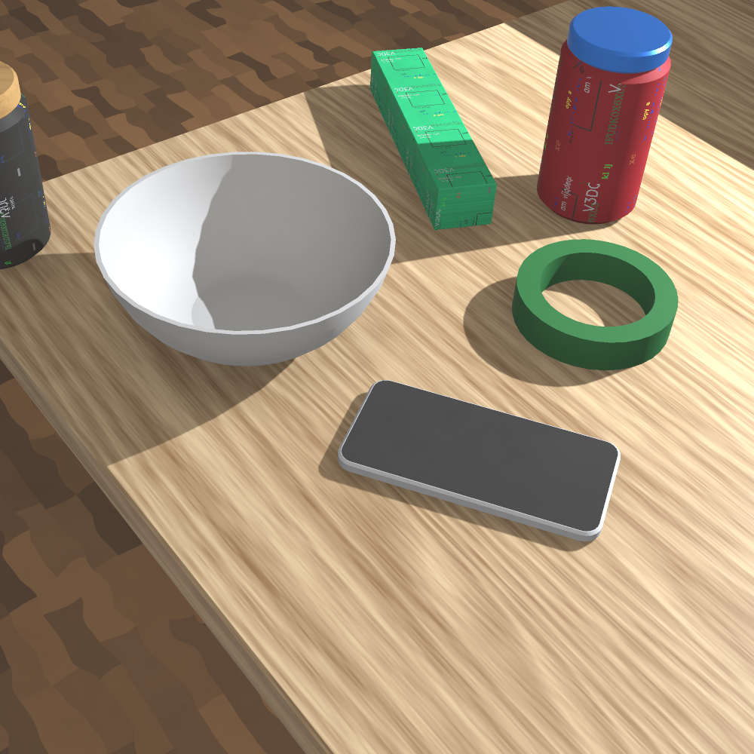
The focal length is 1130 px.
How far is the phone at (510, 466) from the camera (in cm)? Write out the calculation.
Real size ≈ 15.4 cm
Edges: (354, 419), (610, 496)
Apparent size = √((610 − 354)² + (496 − 419)²) = 267 px
Depth = focal length × real size ÷ apparent size = 1130 × 15.4 ÷ 267 = 65.2 cm
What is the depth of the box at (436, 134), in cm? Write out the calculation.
Real size ≈ 5.5 cm
Edges: (398, 152), (463, 123)
Apparent size = √((463 − 398)² + (152 − 123)²) = 71 px
Depth = focal length × real size ÷ apparent size = 1130 × 5.5 ÷ 71 = 87.5 cm
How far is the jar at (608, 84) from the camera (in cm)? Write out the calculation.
Real size ≈ 15.0 cm
Edges: (574, 221), (627, 8)
Apparent size = √((627 − 574)² + (221 − 8)²) = 219 px
Depth = focal length × real size ÷ apparent size = 1130 × 15.0 ÷ 219 = 77.4 cm
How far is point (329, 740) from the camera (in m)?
0.53
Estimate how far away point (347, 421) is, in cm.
67.9
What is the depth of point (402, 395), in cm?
68.5
